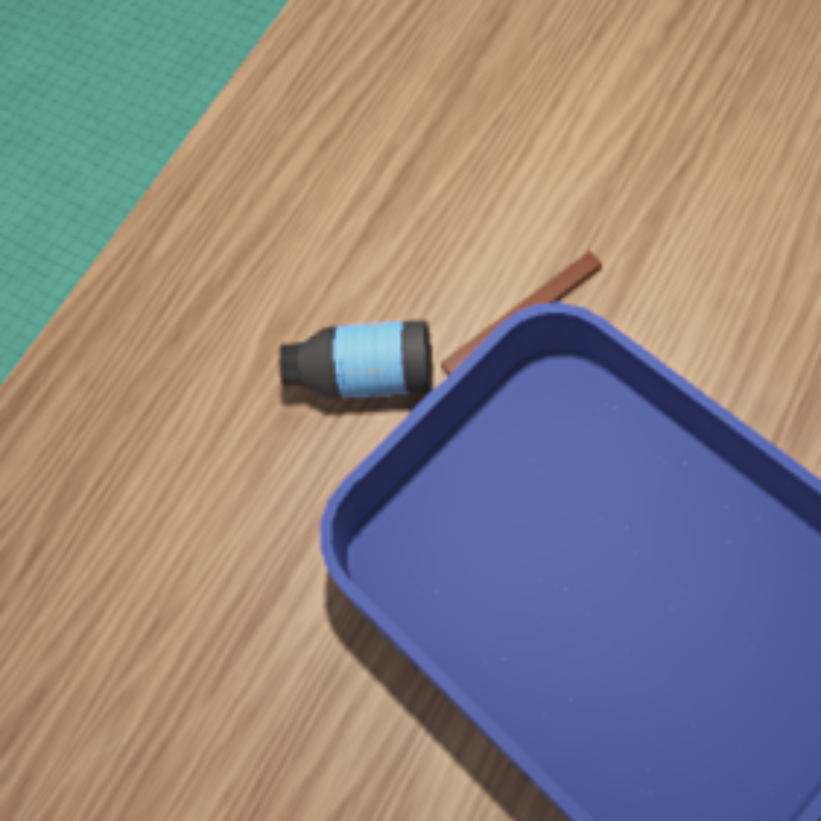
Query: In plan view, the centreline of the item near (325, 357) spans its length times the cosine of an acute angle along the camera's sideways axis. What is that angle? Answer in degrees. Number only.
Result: 1
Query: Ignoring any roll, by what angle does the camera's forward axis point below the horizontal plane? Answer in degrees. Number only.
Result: 66
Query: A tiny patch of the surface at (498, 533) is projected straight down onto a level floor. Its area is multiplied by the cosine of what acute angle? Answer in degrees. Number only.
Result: 0
